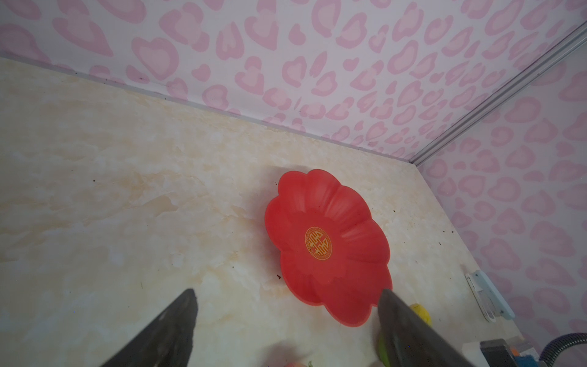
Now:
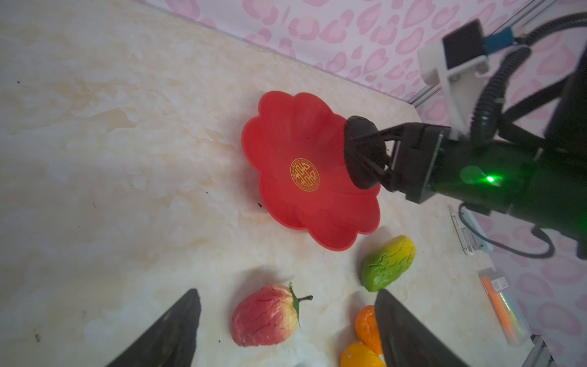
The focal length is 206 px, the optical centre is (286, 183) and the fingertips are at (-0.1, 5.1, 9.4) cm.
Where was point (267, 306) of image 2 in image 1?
out of view
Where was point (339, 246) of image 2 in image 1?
[354, 321]
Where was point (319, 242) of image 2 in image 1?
[335, 317]
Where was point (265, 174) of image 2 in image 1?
[283, 247]
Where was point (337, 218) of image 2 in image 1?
[351, 287]
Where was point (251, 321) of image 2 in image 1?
out of view
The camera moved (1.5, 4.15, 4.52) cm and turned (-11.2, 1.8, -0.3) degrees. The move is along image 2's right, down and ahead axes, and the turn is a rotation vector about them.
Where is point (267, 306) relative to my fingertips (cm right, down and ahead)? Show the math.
In image 1: out of view, so can't triangulate
Depth by eye ~ 20.6 cm
Right of the camera ~ -1.9 cm
Down from the camera ~ 11.6 cm
Offset = (right, down, depth) - fingertips = (-1.9, 11.6, 20.6) - (-0.1, 5.1, 9.4) = (-1.8, 6.5, 11.2) cm
Would the fingertips close on that exact spot? no
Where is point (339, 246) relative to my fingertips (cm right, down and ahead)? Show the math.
In image 1: (354, 321)
Lens distortion: small, but non-square pixels can throw off triangulation
Depth by eye ~ 26.9 cm
Right of the camera ~ 6.9 cm
Down from the camera ~ 7.8 cm
Offset = (right, down, depth) - fingertips = (6.9, 7.8, 26.9) - (-0.1, 5.1, 9.4) = (7.0, 2.7, 17.5) cm
Would the fingertips close on that exact spot? no
